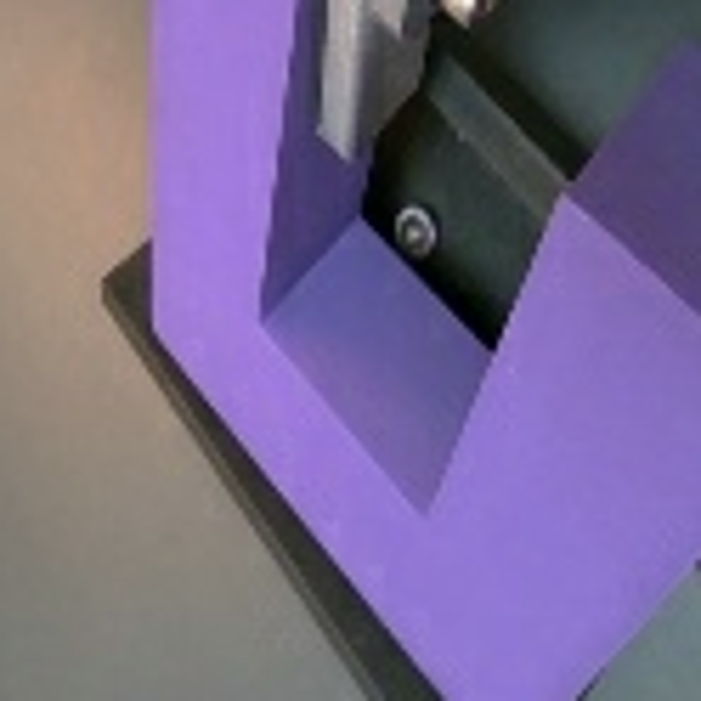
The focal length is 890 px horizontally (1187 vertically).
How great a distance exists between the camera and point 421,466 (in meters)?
0.163

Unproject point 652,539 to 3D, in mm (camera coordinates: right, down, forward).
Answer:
(39, 18, 123)

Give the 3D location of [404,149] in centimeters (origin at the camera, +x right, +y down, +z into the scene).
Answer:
(1.2, -3.5, 20.4)

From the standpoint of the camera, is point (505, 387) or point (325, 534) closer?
point (505, 387)

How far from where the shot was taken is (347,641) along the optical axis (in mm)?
186

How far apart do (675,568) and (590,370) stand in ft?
0.077

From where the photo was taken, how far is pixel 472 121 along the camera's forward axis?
154mm

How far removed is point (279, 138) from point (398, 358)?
48 millimetres

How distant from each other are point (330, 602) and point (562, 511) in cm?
6.9

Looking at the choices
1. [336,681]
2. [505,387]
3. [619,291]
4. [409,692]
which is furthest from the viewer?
[336,681]

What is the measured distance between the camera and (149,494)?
0.252 metres

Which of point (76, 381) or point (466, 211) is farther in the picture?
point (76, 381)

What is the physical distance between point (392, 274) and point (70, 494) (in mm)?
133

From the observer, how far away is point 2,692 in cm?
28.3

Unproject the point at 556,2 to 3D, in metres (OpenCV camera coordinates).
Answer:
(0.045, -0.057, 0.194)

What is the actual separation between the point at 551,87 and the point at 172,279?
0.088m

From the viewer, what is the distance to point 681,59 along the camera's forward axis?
0.120m

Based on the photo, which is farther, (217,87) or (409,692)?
(409,692)

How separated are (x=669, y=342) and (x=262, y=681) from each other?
0.162 meters

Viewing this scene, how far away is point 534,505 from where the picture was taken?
137 millimetres

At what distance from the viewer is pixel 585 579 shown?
13.7cm

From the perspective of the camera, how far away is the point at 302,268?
0.568 feet

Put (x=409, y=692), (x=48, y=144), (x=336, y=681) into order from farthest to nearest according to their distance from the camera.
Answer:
(x=48, y=144)
(x=336, y=681)
(x=409, y=692)
